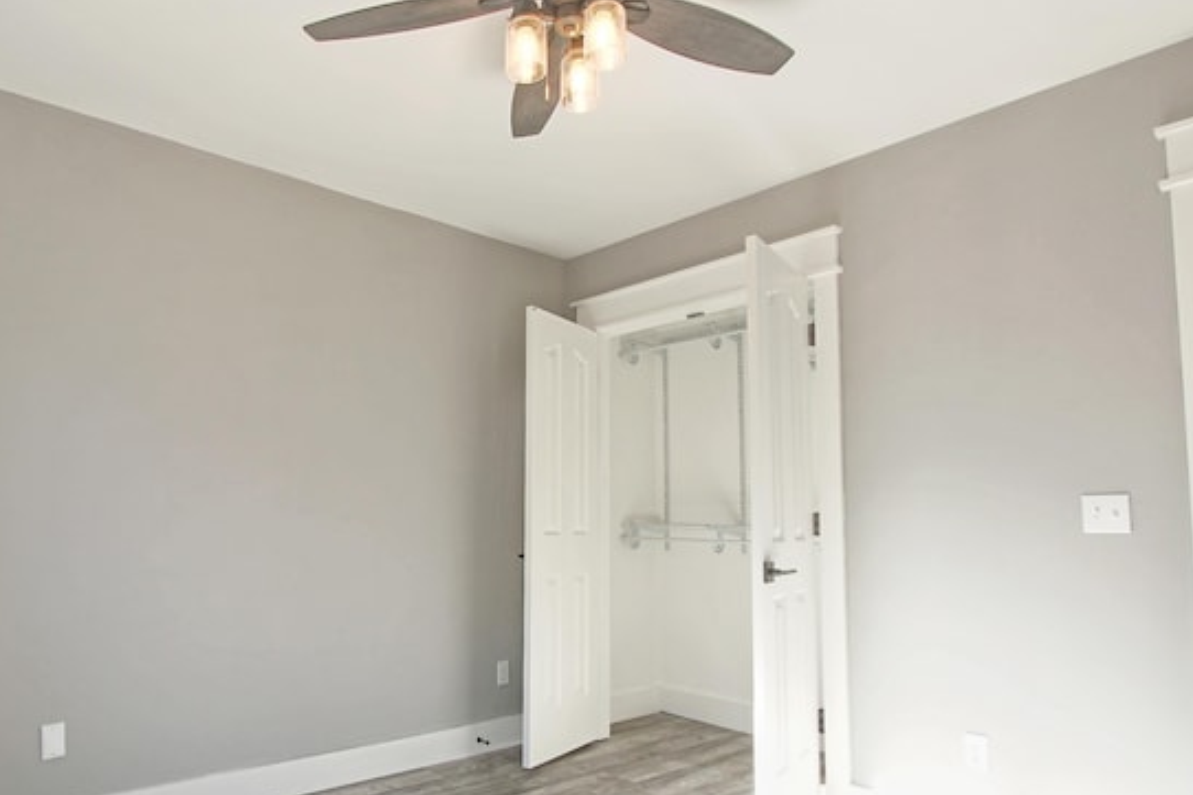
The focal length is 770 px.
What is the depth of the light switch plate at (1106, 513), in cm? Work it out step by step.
Endpoints: (1080, 513), (1131, 513)
True size ≈ 15.4 cm
Size in pixels = 1131 - 1080 = 51 px
Depth = focal length × true size / size in pixels = 770 × 15.4 / 51 = 232.5 cm
